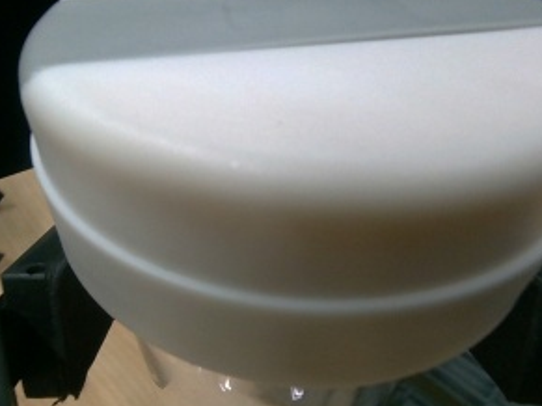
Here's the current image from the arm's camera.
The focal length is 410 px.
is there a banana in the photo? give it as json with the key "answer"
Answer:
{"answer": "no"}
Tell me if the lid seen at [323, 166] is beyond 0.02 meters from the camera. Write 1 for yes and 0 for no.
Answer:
1
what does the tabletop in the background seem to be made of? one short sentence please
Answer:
it looks like light-coloured wood.
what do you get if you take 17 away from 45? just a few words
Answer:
it's 28
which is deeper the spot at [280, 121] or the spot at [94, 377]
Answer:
The spot at [94, 377].
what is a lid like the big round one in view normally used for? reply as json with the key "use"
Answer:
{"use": "covering and closing a container"}
